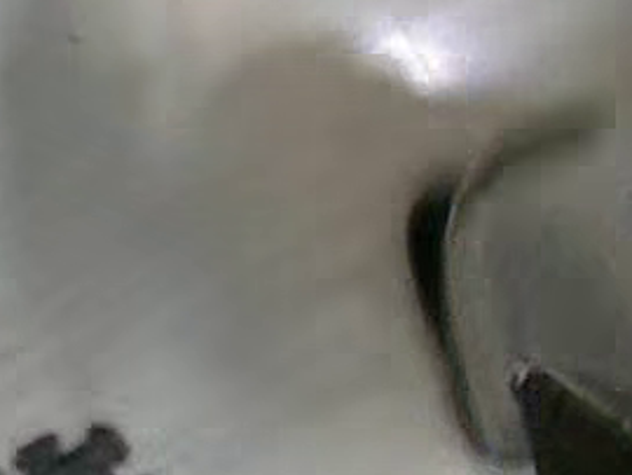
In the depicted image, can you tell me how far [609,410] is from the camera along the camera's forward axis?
3.84 inches

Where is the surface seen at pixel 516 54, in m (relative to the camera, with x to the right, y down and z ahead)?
(0.114, -0.106, 0.574)

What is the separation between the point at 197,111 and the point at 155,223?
0.079 metres

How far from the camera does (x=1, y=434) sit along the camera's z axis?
2.017 ft

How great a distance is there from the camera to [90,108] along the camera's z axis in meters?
0.583

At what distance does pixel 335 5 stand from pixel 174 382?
26.1 centimetres

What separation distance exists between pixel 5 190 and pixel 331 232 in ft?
0.691

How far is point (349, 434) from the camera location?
0.632 meters

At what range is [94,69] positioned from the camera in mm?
577

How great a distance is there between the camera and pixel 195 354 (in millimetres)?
618

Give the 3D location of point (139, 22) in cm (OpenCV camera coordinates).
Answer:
(-10.7, -13.1, 57.1)

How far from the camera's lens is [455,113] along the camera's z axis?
1.908 feet

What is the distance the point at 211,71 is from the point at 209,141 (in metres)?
0.043

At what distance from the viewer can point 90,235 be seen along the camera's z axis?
23.94 inches

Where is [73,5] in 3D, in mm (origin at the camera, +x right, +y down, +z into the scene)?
(-148, -142, 569)

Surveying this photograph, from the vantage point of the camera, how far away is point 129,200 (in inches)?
23.74

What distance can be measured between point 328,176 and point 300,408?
154 millimetres

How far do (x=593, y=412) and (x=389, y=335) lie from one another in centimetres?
51.8
